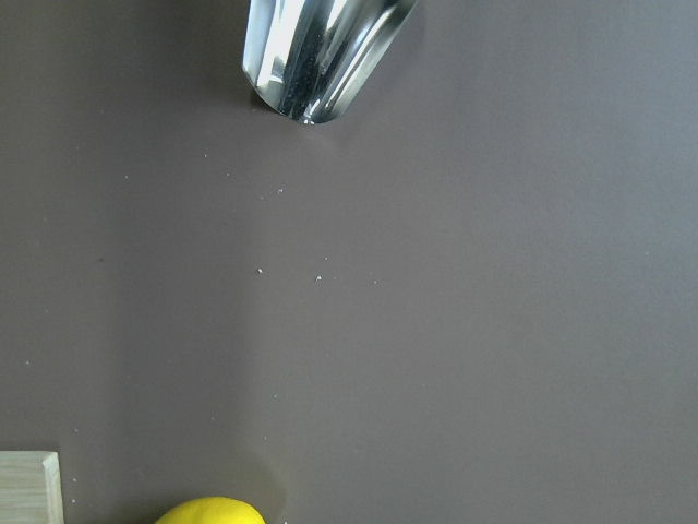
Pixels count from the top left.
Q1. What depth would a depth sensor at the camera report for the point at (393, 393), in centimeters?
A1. ~35.5 centimeters

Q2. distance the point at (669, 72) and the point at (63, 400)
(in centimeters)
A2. ~46.8 centimeters

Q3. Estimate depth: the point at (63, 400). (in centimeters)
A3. ~35.3 centimeters

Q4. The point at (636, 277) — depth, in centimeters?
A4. ~34.7 centimeters

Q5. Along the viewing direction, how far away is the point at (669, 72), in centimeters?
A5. ~33.2 centimeters

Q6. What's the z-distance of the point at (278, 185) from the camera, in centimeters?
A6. ~33.7 centimeters

